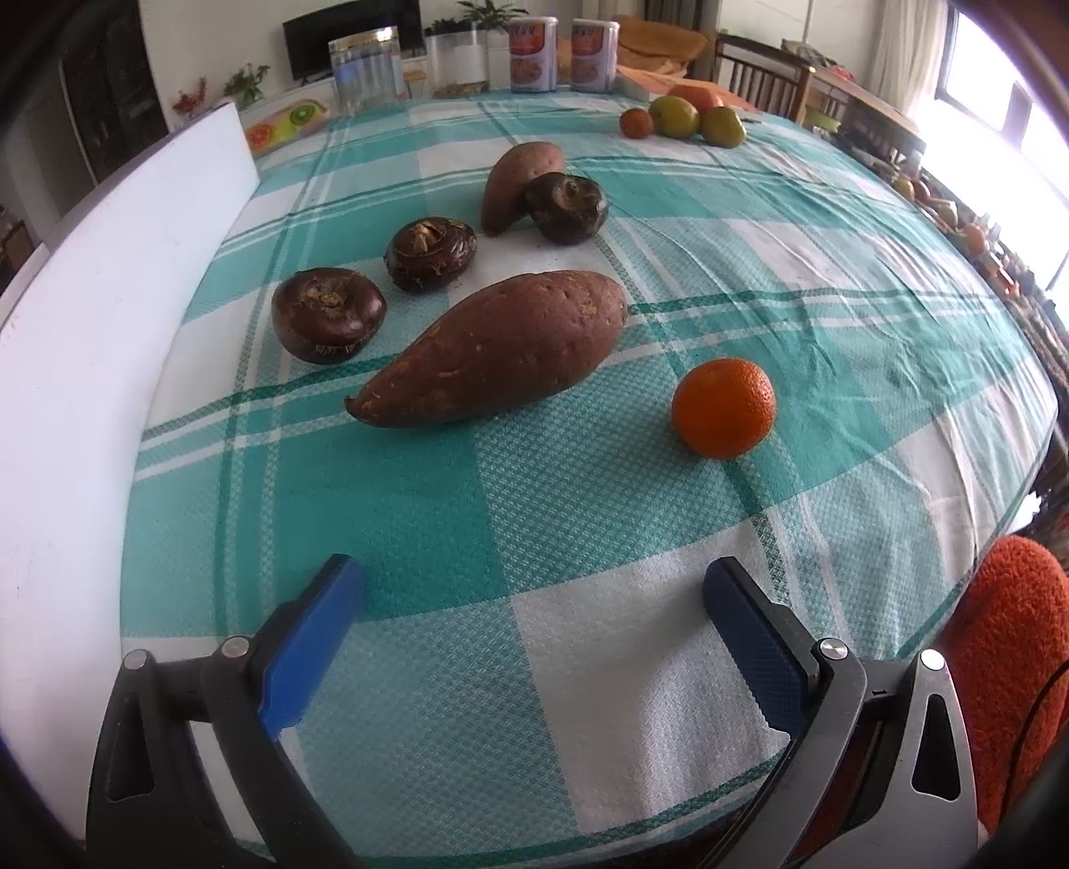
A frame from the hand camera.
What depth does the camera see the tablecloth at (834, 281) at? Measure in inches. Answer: Close to 7.5 inches.
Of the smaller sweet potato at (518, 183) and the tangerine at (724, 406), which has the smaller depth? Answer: The tangerine is closer to the camera.
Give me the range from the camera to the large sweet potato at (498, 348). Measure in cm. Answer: Approximately 11.4 centimeters.
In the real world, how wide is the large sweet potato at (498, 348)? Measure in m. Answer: About 0.037 meters, judging by the image.
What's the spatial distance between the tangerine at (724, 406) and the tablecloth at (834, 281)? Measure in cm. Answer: 18.0 centimeters or so.
